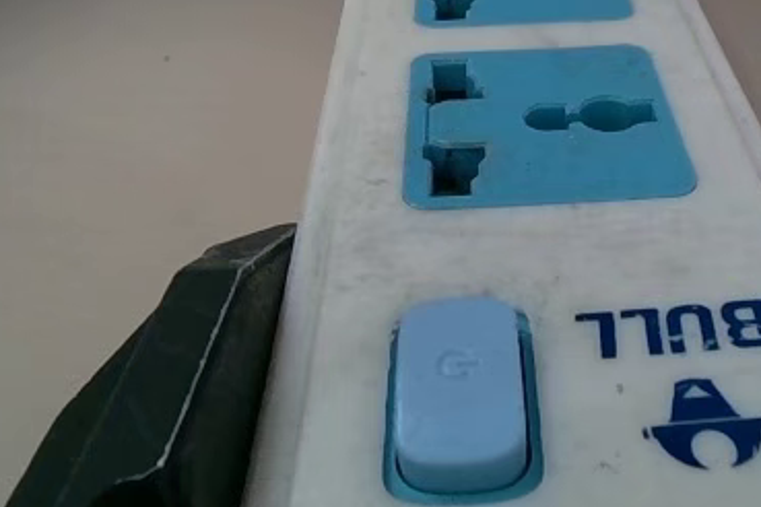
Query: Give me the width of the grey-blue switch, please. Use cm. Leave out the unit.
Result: 1.1
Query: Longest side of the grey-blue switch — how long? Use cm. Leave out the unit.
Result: 1.7
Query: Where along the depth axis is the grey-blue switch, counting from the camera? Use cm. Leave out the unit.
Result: 6.7
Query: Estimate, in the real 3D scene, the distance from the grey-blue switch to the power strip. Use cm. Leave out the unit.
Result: 2.5
